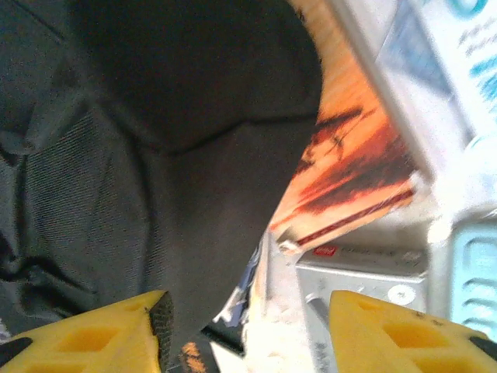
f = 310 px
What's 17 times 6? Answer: 17 times 6 is 102.
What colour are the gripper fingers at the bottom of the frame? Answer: The gripper fingers are yellow.
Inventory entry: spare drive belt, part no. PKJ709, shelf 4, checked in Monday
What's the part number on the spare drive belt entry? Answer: The part number is PKJ709.
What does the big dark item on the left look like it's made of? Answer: Fabric.
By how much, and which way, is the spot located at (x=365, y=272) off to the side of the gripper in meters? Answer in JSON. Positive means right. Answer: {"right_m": 0.078}
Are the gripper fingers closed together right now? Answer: No, they're apart.
